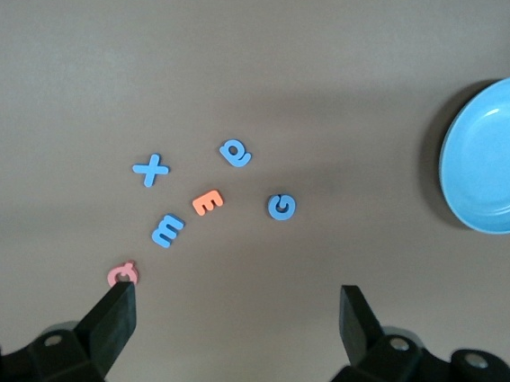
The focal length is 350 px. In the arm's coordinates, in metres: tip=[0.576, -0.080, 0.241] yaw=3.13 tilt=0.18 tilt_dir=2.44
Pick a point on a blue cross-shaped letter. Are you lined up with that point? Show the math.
Blue cross-shaped letter: at (152, 170)
Where the gripper would land: (220, 181)
Error right in the image ≈ -0.074 m
Error up in the image ≈ 0.018 m
Image right, in the arm's axes = (cos(yaw), sin(yaw)) = (cos(3.13), sin(3.13)) = (-1.000, 0.012)
Image up, in the arm's axes = (-sin(yaw), cos(yaw)) = (-0.012, -1.000)
Move = error right * image right + error up * image up = -0.074 * (-1.000, 0.012) + 0.018 * (-0.012, -1.000) = (0.074, -0.019) m
Target = tip + move = (0.576, -0.080) + (0.074, -0.019) = (0.650, -0.099) m
Distance to move = sqrt(0.074^2 + (-0.019)^2) = 0.076 m
Lined up (within 0.02 m)? 0.076 >= 0.02, so no
